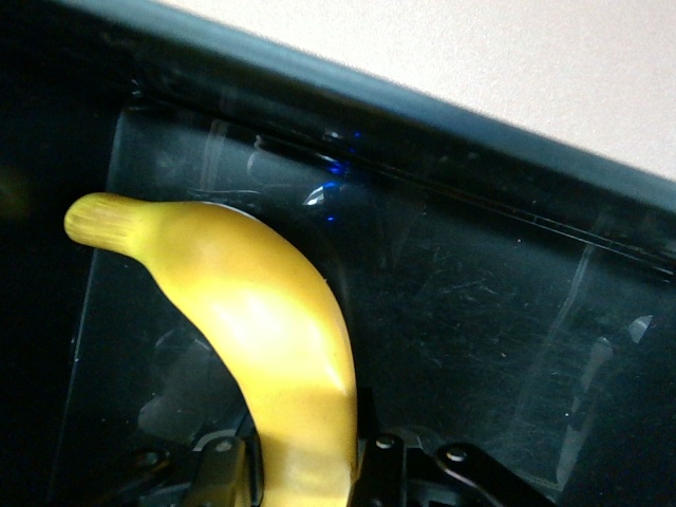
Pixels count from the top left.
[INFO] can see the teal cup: No.
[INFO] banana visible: Yes.
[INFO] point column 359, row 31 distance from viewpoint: 5.6 inches.
